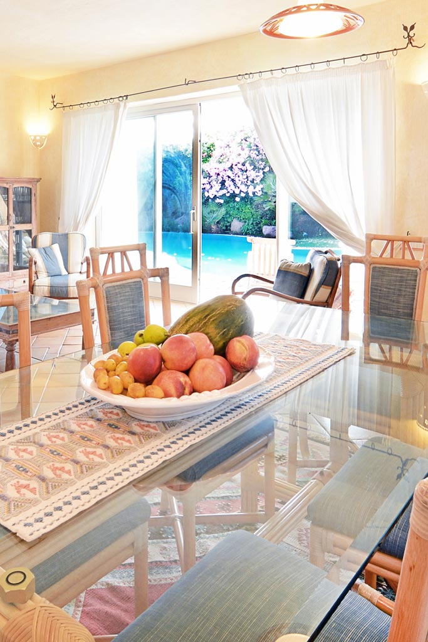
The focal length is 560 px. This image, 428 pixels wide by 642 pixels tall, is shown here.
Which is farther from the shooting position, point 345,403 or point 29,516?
point 345,403

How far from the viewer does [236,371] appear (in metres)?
1.37

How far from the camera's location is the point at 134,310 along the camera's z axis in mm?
2219

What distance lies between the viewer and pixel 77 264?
6066mm

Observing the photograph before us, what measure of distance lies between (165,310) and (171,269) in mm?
4085

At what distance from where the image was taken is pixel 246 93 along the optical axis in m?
4.96

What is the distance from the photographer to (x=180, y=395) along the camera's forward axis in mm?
1187

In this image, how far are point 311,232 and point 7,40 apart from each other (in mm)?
3452

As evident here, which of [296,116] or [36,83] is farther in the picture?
[36,83]

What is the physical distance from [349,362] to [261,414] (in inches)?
23.4

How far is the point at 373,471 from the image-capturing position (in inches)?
43.1

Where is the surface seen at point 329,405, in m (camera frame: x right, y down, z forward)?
(0.30, 0.22, 1.43)

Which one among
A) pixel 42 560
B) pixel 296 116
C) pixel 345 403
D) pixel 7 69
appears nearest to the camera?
pixel 42 560

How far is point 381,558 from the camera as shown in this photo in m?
1.30

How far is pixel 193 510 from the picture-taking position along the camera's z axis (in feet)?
3.15

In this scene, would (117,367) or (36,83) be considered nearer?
(117,367)

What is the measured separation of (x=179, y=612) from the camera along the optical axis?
939 mm

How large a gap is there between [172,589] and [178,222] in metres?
5.49

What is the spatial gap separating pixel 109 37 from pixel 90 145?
1.52 m

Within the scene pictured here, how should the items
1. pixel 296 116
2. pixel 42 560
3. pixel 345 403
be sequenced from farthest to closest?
pixel 296 116, pixel 345 403, pixel 42 560

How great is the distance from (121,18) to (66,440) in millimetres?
4508

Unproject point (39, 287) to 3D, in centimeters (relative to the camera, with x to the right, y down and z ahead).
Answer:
(-163, -31, 519)

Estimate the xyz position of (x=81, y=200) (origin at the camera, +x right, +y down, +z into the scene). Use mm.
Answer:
(-1594, -1447, 6684)
